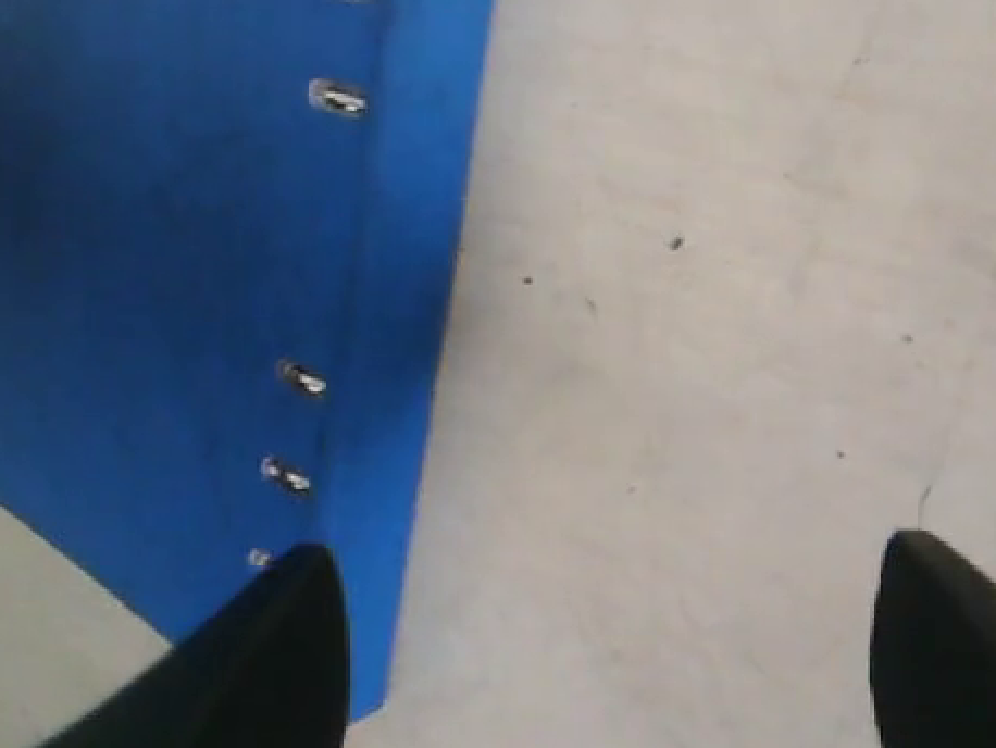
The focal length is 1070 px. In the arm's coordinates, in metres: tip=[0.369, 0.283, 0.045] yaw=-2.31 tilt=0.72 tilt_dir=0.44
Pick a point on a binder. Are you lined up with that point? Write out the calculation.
Binder: pixel (172, 179)
Where the gripper would land, going straight down: (814, 537)
Error right in the image ≈ -0.131 m
Error up in the image ≈ 0.053 m
Image right, in the arm's axes = (cos(yaw), sin(yaw)) = (cos(-2.31), sin(-2.31)) = (-0.674, -0.739)
Image up, in the arm's axes = (-sin(yaw), cos(yaw)) = (0.739, -0.674)
Move = error right × image right + error up × image up = -0.131 × (-0.674, -0.739) + 0.053 × (0.739, -0.674) = (0.127, 0.061) m
Goal = tip + move = (0.369, 0.283) + (0.127, 0.061) = (0.496, 0.344) m
Length of the move = √(0.127² + 0.061²) = 0.141 m
Lined up (within 0.02 m)? 0.141 ≥ 0.02, so no
